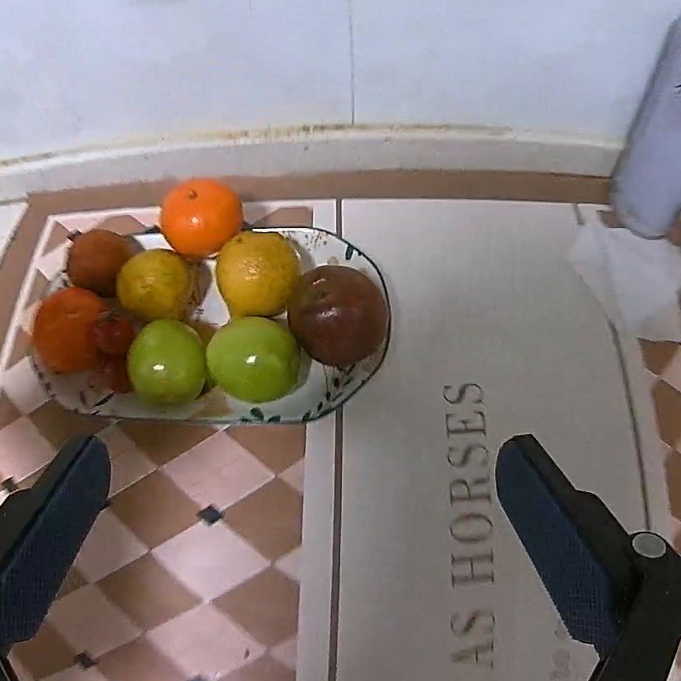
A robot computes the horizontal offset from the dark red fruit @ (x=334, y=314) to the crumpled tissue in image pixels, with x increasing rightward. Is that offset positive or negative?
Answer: positive
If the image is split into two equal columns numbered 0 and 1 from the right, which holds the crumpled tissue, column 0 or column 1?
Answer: column 0
